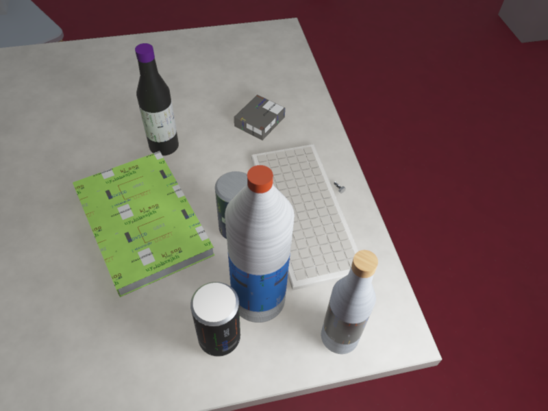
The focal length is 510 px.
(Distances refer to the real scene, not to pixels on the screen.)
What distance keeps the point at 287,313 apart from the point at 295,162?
31.2 cm

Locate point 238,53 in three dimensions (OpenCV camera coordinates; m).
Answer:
(-0.086, -0.363, 1.213)

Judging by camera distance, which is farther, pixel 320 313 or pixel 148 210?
pixel 148 210

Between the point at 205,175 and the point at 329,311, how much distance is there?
404mm

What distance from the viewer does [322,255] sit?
86.6cm

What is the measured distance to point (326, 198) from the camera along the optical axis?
0.940 metres

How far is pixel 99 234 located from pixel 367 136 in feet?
5.249

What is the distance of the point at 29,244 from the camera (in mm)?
879

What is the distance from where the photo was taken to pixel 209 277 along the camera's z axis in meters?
0.850

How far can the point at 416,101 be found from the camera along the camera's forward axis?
7.875 ft

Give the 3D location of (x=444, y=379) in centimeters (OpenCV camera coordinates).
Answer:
(54.4, 55.5, 161.3)

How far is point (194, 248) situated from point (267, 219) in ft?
0.926

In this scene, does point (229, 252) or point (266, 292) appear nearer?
point (229, 252)

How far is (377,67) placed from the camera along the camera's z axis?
2.545 meters

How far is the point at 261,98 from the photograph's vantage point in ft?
3.538

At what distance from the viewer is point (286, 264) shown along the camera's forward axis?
70.4 centimetres

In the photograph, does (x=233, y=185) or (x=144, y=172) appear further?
(x=144, y=172)

